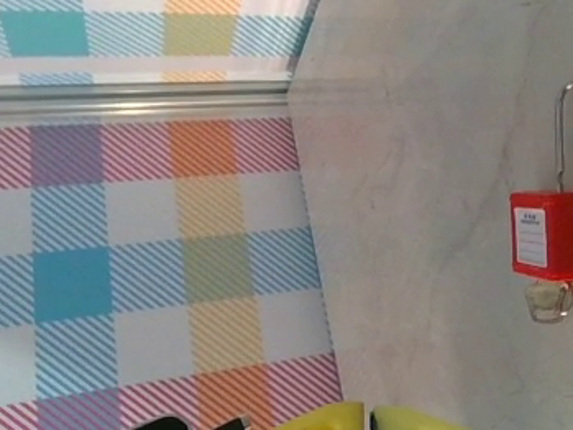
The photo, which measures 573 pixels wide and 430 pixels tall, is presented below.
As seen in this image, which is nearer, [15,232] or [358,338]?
[358,338]

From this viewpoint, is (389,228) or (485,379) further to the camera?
(389,228)

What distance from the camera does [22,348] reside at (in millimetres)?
781

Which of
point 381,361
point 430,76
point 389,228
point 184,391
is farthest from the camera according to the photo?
point 184,391

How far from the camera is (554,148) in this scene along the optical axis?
0.336 meters

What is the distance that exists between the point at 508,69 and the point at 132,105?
2.075 ft

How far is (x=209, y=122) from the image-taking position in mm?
930

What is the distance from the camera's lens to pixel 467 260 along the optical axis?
0.443 m

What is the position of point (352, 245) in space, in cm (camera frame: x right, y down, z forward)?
(7.1, 3.2, 68.5)

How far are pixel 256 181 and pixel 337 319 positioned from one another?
249 millimetres

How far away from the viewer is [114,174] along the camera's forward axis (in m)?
0.877

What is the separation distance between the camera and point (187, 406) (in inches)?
31.09

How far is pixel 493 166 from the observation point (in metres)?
0.398

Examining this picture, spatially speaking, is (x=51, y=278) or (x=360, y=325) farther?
(x=51, y=278)

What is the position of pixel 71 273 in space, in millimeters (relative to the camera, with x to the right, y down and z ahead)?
(-260, 71, 822)

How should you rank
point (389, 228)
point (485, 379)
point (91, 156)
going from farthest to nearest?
1. point (91, 156)
2. point (389, 228)
3. point (485, 379)

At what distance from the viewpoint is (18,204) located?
0.841 meters

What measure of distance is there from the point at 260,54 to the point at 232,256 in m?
0.272

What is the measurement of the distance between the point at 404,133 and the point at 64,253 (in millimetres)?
491

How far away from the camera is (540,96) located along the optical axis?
13.50 inches

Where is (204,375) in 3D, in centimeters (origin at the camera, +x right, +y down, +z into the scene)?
(-9.7, 19.4, 80.4)

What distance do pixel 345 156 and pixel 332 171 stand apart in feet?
0.174

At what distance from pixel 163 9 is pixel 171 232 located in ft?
0.921
